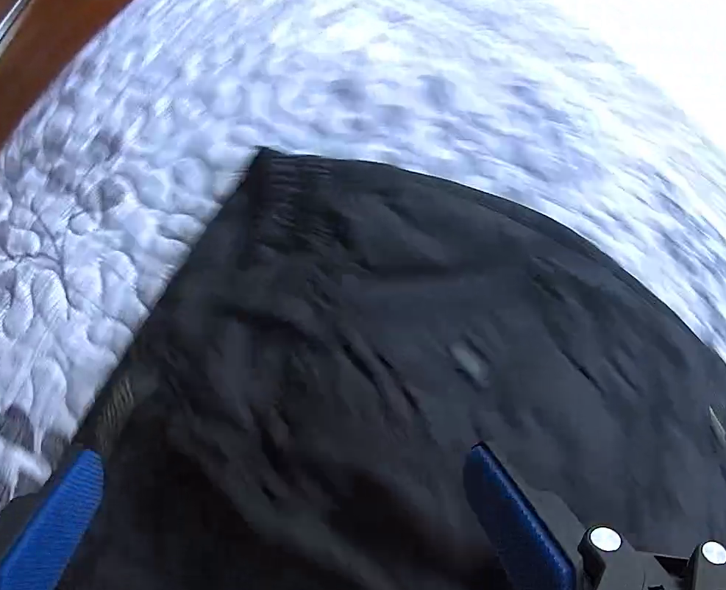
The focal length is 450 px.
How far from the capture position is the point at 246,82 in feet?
0.875

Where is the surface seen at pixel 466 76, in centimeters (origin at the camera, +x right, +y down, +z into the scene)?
(8.4, -16.3, 31.1)

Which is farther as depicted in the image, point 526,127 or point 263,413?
point 526,127

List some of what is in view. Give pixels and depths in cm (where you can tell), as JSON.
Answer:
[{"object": "pale purple quilted bed cover", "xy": [47, 228], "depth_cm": 21.2}, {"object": "black padded pants", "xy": [431, 404]}]

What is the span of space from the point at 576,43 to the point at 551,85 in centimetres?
9.4

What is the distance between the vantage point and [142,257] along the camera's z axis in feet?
0.727

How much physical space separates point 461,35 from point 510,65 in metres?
0.045

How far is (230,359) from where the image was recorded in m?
0.196

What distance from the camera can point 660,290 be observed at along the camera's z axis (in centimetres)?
28.7

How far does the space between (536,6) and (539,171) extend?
219mm

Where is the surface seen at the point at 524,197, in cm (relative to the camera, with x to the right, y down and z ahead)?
(10.8, -6.4, 28.6)

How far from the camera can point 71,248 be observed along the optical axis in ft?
0.700

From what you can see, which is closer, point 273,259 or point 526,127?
point 273,259

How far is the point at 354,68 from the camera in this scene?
0.952ft

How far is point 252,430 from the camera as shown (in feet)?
0.603

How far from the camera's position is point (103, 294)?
210mm

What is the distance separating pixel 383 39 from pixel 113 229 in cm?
23.5

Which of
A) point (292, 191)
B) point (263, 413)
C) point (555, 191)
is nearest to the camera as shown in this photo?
point (263, 413)
